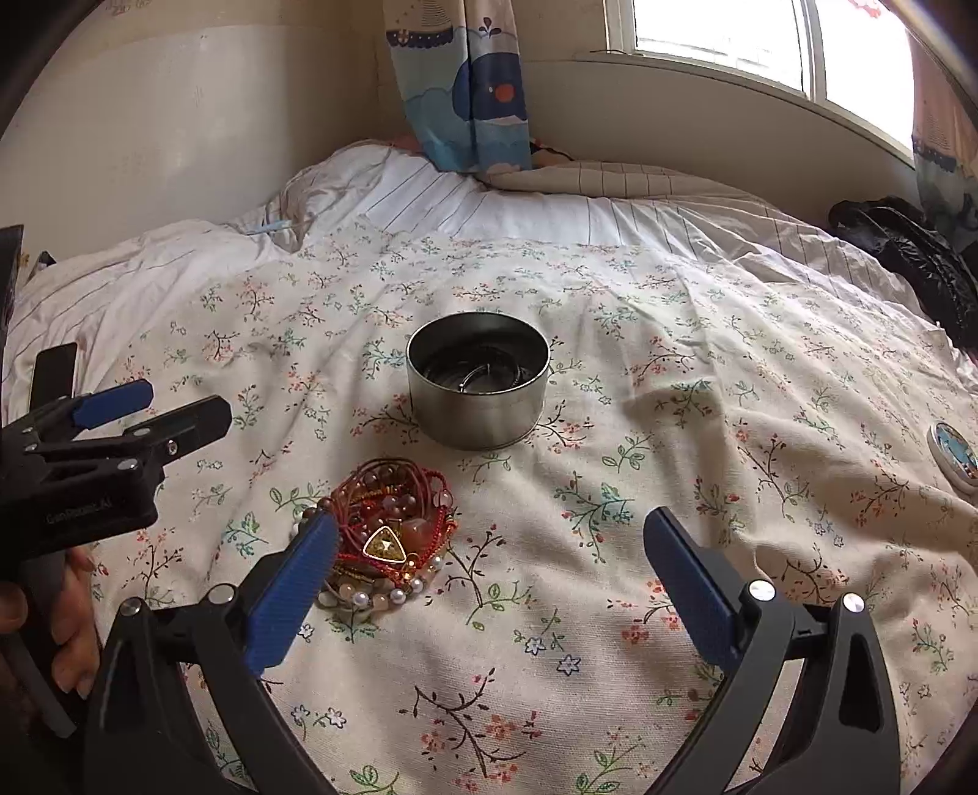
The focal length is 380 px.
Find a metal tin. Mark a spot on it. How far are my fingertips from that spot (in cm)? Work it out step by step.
Where the fingertips would meet: pixel (494, 514), depth ≈ 12.9 cm
Metal tin: pixel (477, 368), depth ≈ 29.9 cm
Forward = object depth − fingertip depth = 29.9 − 12.9 = 17.0 cm
Right of the fingertips ≈ -1.2 cm
Down from the fingertips ≈ -7.0 cm
Distance = √(forward² + right² + down²) = √(17.0² + (-1.2)² + (-7.0)²) = 18.4 cm
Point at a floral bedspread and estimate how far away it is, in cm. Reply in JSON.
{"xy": [769, 410], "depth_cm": 22.4}
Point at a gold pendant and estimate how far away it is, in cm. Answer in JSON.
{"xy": [382, 548], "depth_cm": 17.7}
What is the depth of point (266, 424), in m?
0.271
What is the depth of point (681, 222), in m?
0.600
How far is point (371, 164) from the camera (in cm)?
70.3
